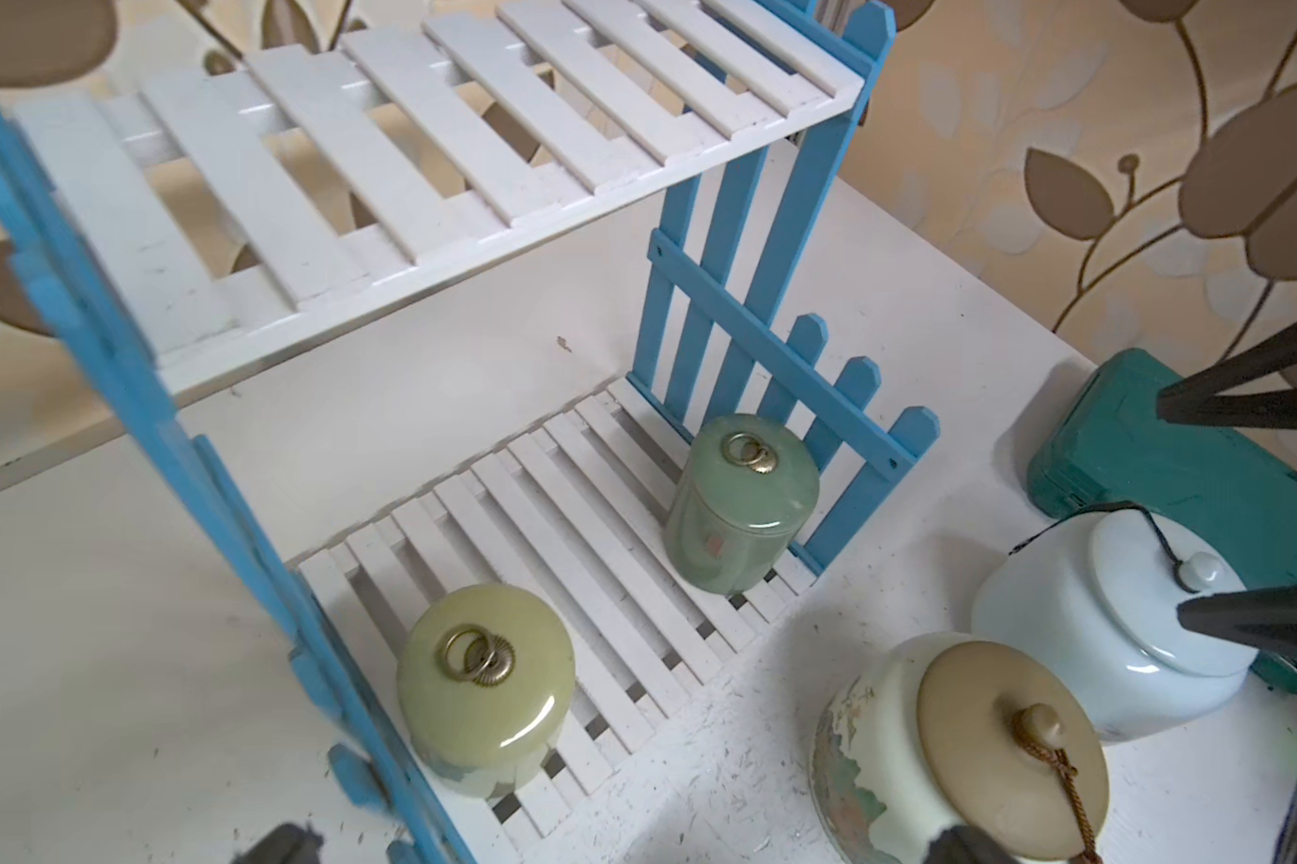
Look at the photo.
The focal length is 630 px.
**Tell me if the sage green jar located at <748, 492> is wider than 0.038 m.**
yes

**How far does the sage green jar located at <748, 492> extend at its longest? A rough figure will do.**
About 0.11 m.

